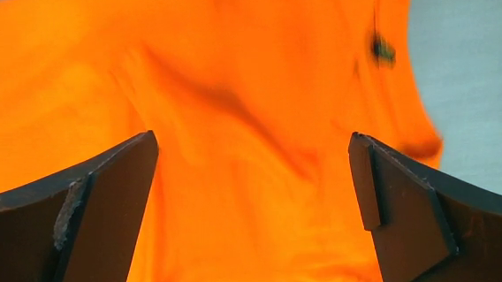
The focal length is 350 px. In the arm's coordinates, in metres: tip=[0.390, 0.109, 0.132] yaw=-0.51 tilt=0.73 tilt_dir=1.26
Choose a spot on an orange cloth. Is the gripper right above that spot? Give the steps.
Orange cloth: at (219, 37)
Spot straight below the gripper: (280, 102)
Gap right in the image ≈ -0.045 m
Gap up in the image ≈ 0.047 m
Image right, in the arm's axes = (cos(yaw), sin(yaw)) = (cos(-0.51), sin(-0.51)) = (0.873, -0.488)
Image up, in the arm's axes = (-sin(yaw), cos(yaw)) = (0.488, 0.873)
Move = gap right · image right + gap up · image up = -0.045 · (0.873, -0.488) + 0.047 · (0.488, 0.873) = (-0.016, 0.063) m
Target = tip + move = (0.390, 0.109) + (-0.016, 0.063) = (0.374, 0.172) m
Distance to move = √((-0.016)² + 0.063²) = 0.065 m
Lined up (within 0.02 m)? 0.065 ≥ 0.02, so no
